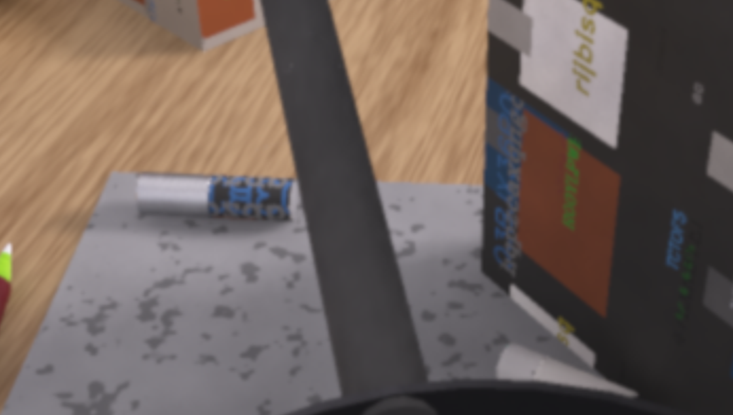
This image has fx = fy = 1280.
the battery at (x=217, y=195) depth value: 0.539m
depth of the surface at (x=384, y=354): 0.309m
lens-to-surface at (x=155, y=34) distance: 0.685m
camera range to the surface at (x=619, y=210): 0.419m
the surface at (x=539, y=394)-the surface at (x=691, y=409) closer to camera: the surface at (x=539, y=394)
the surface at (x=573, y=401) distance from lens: 0.299m
